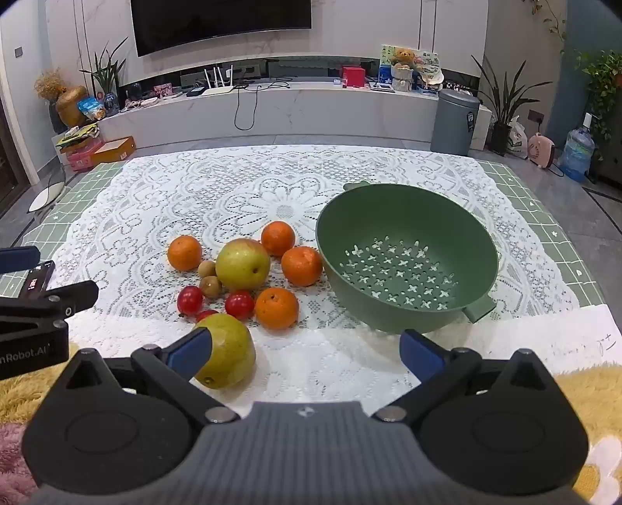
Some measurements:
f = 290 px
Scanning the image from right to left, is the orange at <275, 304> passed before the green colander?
No
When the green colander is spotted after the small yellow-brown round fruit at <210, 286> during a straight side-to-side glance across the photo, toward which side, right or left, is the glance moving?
Right
